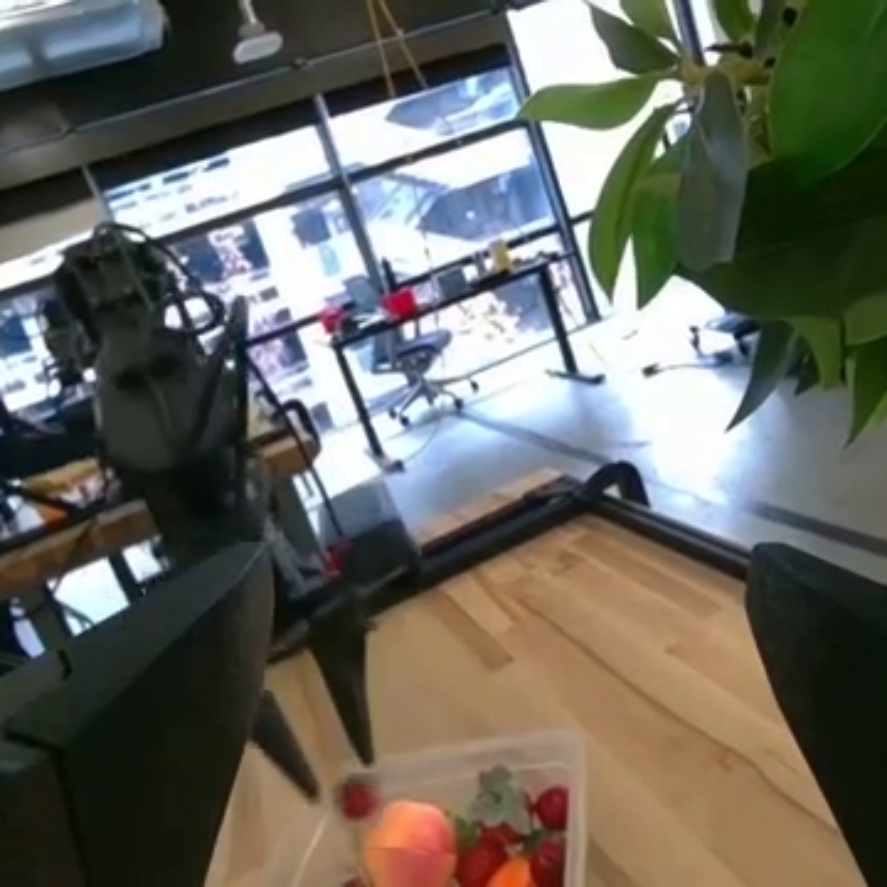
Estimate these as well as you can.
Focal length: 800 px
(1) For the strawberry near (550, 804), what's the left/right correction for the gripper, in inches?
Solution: right 1.5 in
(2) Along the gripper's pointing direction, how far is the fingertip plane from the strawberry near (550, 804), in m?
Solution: 0.246 m
